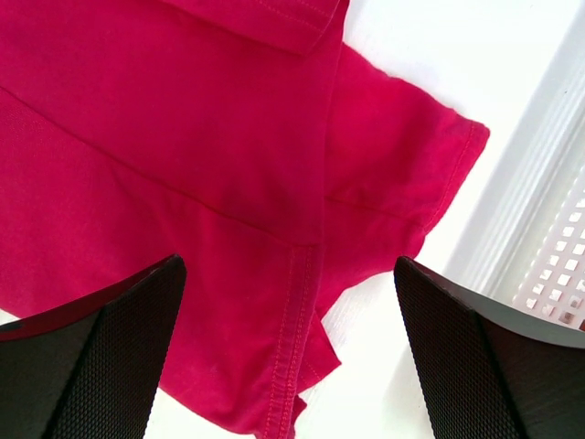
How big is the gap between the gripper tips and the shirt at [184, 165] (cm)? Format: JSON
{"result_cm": 6.5}
